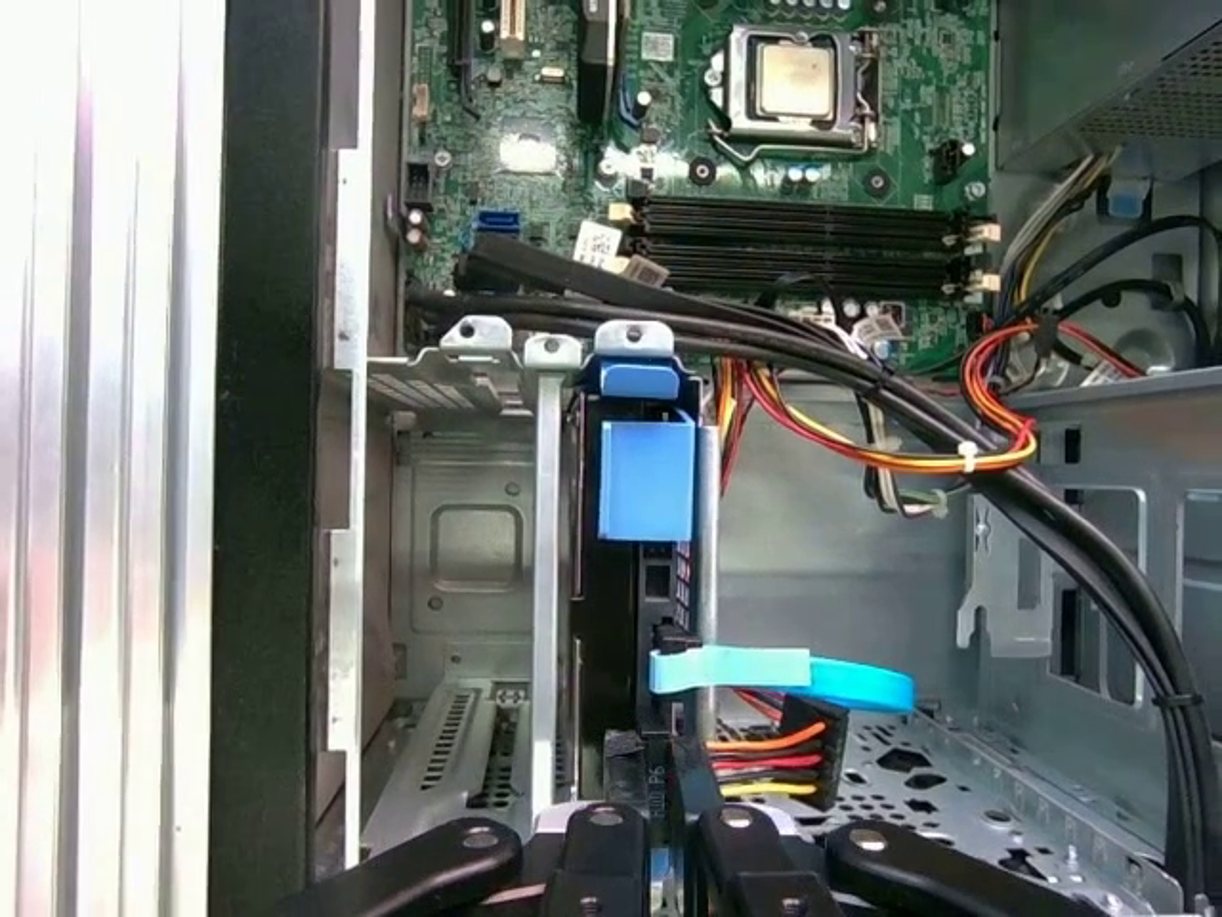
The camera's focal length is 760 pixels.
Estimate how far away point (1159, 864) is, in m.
0.199
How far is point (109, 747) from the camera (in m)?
0.307
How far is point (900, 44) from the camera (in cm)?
31.7
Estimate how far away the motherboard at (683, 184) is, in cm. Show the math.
Actual span ≈ 24.3 cm
Endpoints: (403, 184), (988, 184)
Apparent span = 988 - 403 = 585 px
Distance = focal length × actual span / apparent span = 760 × 24.3 / 585 = 31.6 cm
